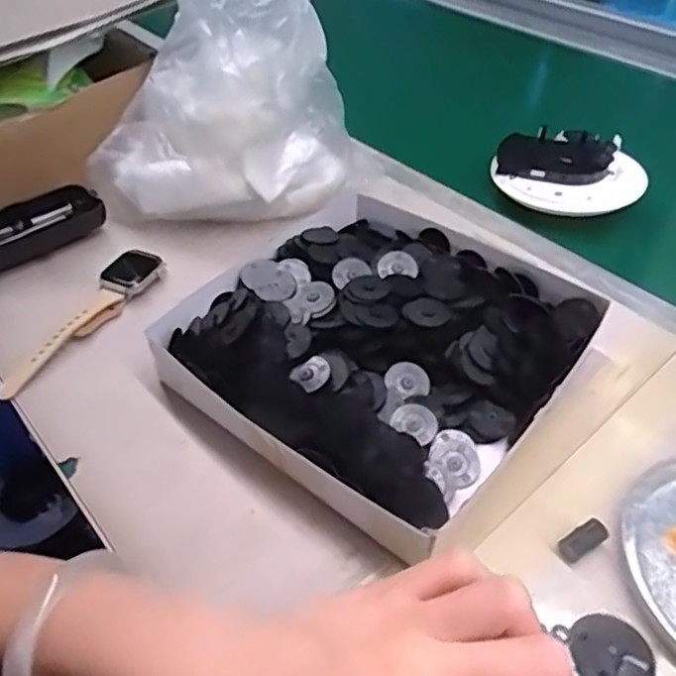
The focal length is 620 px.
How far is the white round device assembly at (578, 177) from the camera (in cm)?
52.4
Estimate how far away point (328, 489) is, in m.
0.368
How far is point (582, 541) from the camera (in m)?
0.303
